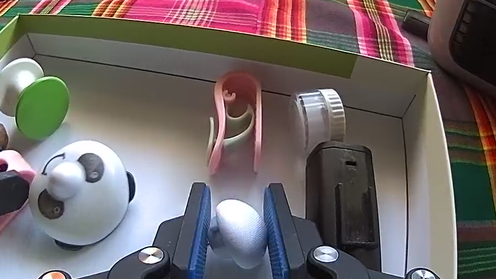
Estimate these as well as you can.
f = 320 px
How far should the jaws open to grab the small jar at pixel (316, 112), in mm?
21 millimetres

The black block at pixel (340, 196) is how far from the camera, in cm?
10.7 centimetres

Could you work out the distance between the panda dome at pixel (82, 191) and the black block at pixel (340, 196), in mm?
95 millimetres

